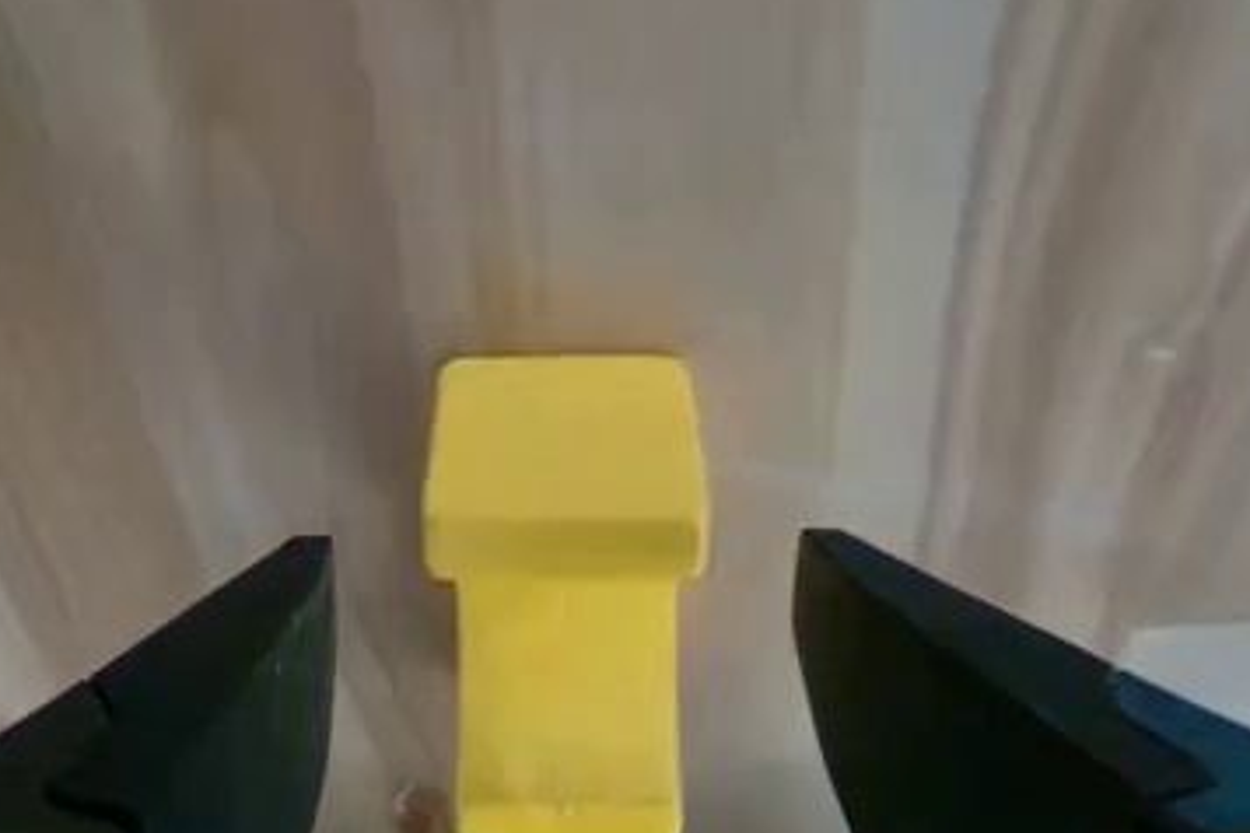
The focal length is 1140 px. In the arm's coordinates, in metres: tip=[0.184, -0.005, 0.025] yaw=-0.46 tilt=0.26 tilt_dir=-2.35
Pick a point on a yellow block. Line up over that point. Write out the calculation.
Yellow block: pixel (568, 463)
Where the gripper would land: (581, 387)
Gap right in the image ≈ -0.002 m
Gap up in the image ≈ -0.005 m
Image right, in the arm's axes = (cos(yaw), sin(yaw)) = (cos(-0.46), sin(-0.46)) = (0.896, -0.444)
Image up, in the arm's axes = (-sin(yaw), cos(yaw)) = (0.444, 0.896)
Move = gap right × image right + gap up × image up = -0.002 × (0.896, -0.444) + (-0.005) × (0.444, 0.896) = (-0.004, -0.004) m
Target = tip + move = (0.184, -0.005) + (-0.004, -0.004) = (0.180, -0.009) m
Distance to move = √((-0.004)² + (-0.004)²) = 0.006 m
Lined up already (within 0.02 m)? 0.006 < 0.02, so yes
